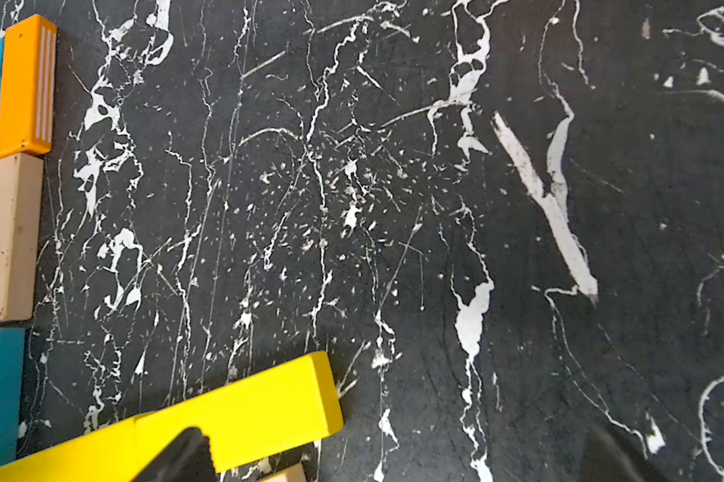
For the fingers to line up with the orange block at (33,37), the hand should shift 23.4 centimeters to the left.
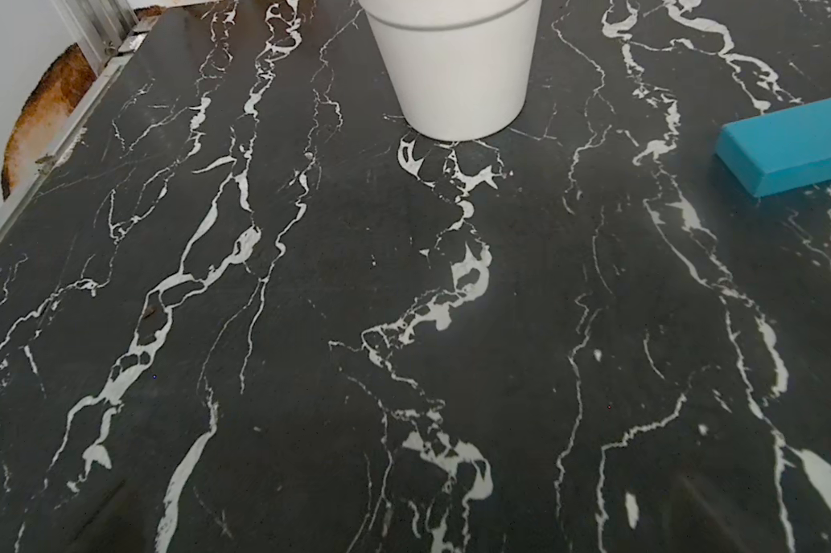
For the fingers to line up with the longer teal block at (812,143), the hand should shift 16.2 centimeters to the right.
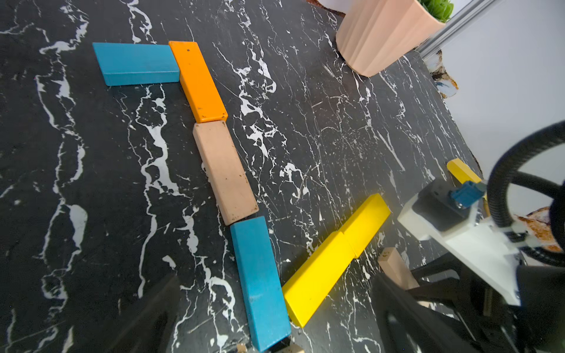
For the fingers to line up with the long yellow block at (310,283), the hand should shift 3.1 centimeters to the right.
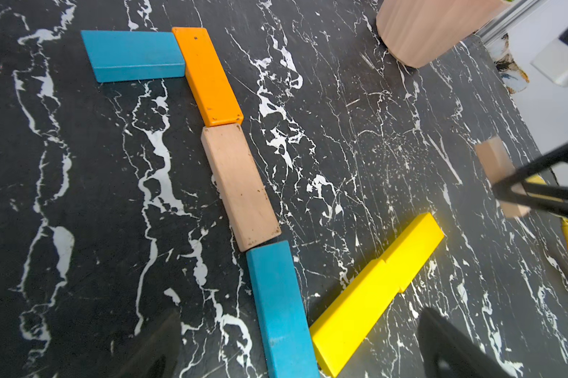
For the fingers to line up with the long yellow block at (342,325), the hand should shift 3.1 centimeters to the right.
